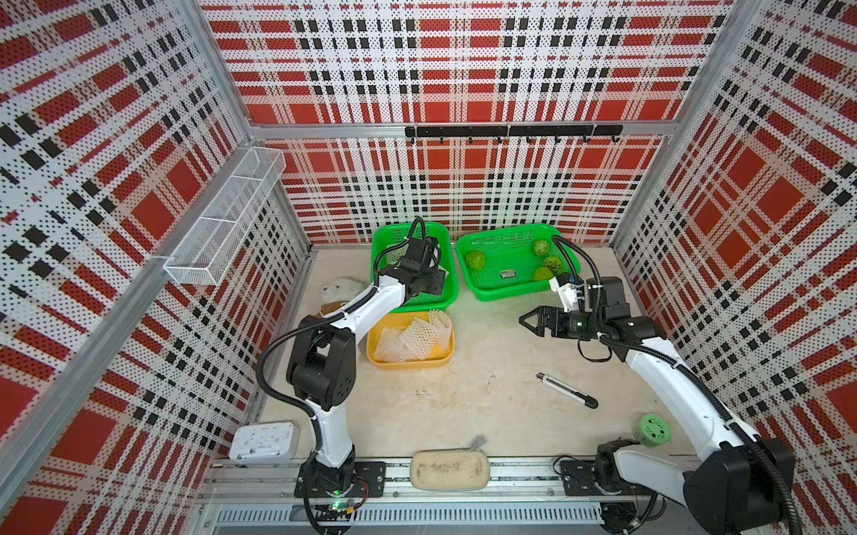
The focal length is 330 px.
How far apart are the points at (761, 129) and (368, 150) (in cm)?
95.2
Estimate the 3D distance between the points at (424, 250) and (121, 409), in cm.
61.5
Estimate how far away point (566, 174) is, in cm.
106.3
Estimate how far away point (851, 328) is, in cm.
54.3
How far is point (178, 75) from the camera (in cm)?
69.8
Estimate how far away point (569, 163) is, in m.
1.030
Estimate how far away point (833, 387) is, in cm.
57.1
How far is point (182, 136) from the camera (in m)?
0.705
